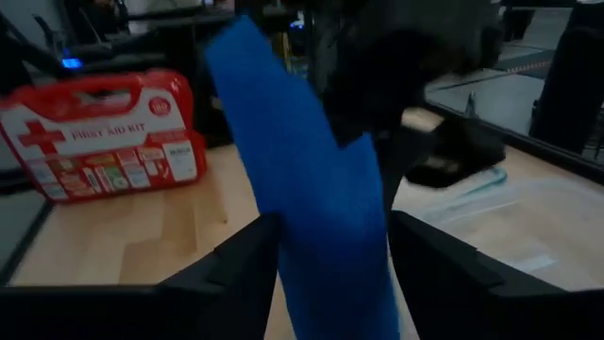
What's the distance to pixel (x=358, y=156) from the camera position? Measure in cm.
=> Looks like 10.1 cm.
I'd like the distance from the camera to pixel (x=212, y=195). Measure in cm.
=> Pixel (x=212, y=195) sits about 46.2 cm away.
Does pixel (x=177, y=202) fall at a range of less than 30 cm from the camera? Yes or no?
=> No.
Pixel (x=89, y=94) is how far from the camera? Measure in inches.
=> 16.6 in from the camera.
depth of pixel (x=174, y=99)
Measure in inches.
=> Somewhere near 16.6 in.
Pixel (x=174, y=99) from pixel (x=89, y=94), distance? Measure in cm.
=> Straight line: 11.9 cm.
